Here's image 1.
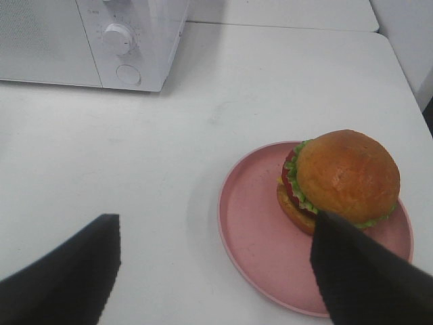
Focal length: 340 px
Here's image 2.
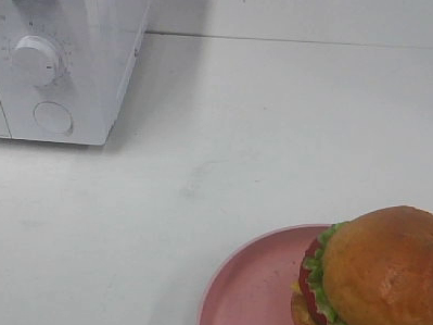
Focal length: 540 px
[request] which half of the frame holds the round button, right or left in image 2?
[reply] left
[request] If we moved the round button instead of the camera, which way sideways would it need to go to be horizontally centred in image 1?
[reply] right
